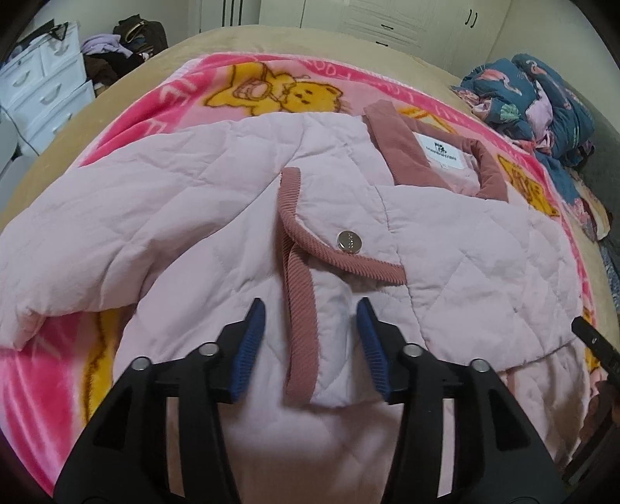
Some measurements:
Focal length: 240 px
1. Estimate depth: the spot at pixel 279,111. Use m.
0.292 m
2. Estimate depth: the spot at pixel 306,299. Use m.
0.116 m
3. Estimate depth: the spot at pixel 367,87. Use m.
0.399 m
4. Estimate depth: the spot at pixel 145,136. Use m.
0.224 m
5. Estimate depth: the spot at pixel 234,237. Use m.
0.148 m
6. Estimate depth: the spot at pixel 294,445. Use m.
0.095 m
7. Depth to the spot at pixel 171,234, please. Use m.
0.125 m
